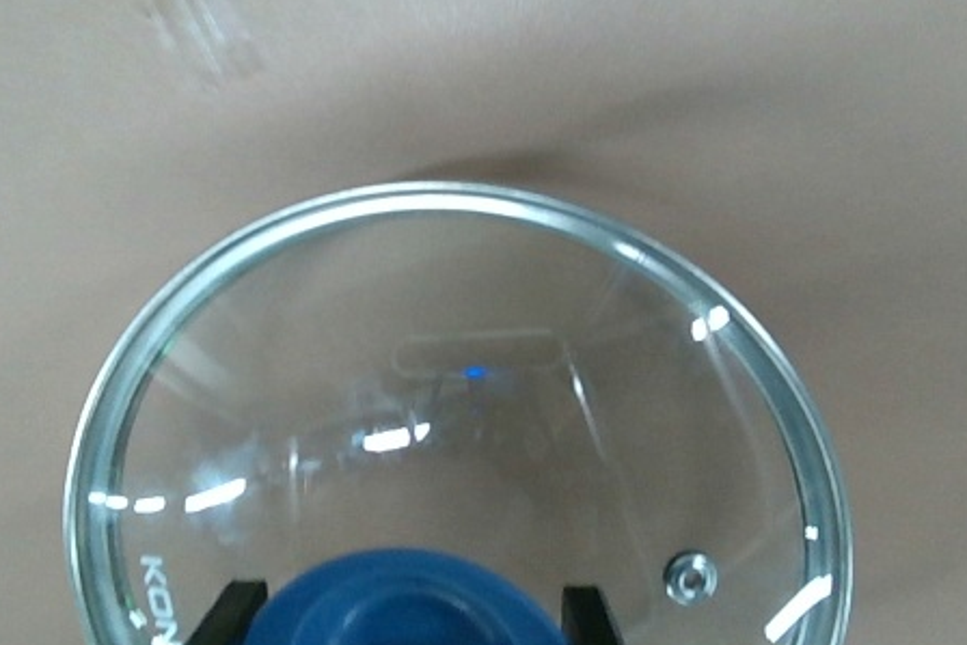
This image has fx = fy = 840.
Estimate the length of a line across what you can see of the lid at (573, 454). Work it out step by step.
Real span ≈ 17.2 cm
Opposite edges: (88, 409), (838, 479)
Span in the image = sqrt((838 - 88)^2 + (479 - 409)^2) = 753 px
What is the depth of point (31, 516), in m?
0.27
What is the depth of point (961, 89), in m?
0.21
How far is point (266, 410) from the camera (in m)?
0.23
